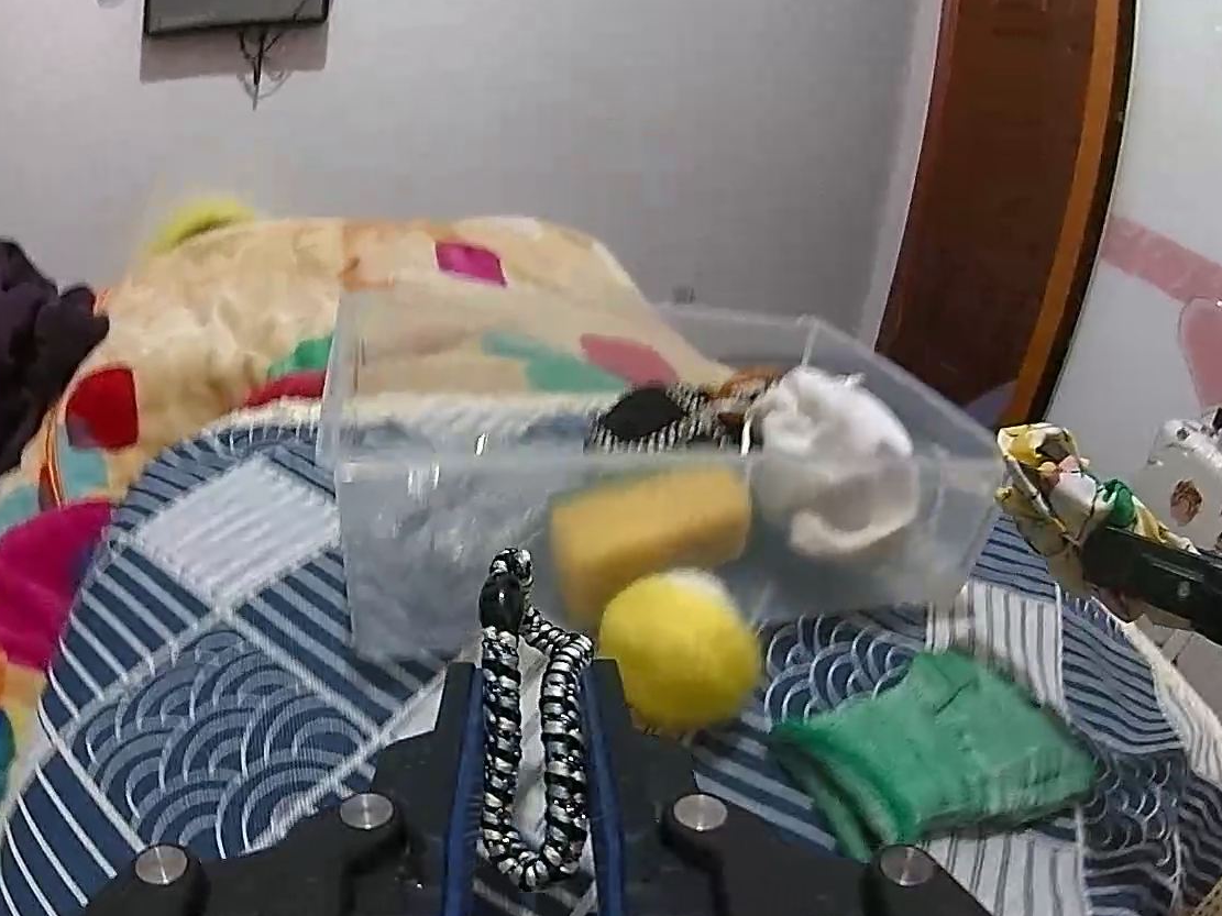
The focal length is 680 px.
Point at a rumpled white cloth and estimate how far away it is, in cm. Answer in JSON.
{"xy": [839, 461], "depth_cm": 19.5}
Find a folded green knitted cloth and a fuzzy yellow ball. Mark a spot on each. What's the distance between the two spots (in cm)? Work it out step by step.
Folded green knitted cloth: at (937, 753), depth ≈ 16.5 cm
Fuzzy yellow ball: at (678, 654), depth ≈ 17.1 cm
Difference in the image plane ≈ 8.8 cm
Depth difference = 17.1 - 16.5 = 0.6 cm
Distance = sqrt(difference in the image plane^2 + depth difference^2) = sqrt(8.8^2 + 0.6^2) = 8.8 cm
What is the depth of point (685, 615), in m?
0.175
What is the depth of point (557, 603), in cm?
20.4
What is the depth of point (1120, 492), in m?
0.148
